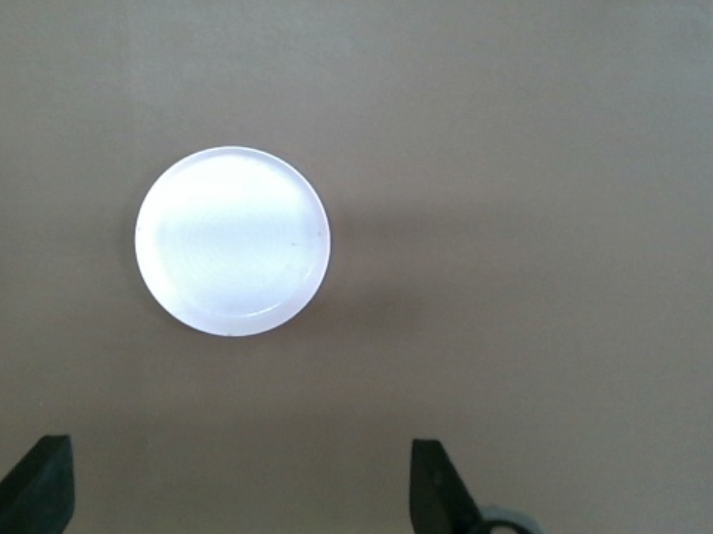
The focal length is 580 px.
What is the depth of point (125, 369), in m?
0.59
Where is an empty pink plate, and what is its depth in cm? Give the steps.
Pixel: (234, 243)
Endpoints: (164, 173), (301, 310)
Span in pixels = √((301 − 164)² + (310 − 173)²) = 194 px
Actual span ≈ 18.5 cm
Distance from the camera = focal length × actual span / span in pixels = 580 × 18.5 / 194 = 55.3 cm
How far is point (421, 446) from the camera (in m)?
0.15
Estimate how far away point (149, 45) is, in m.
0.53
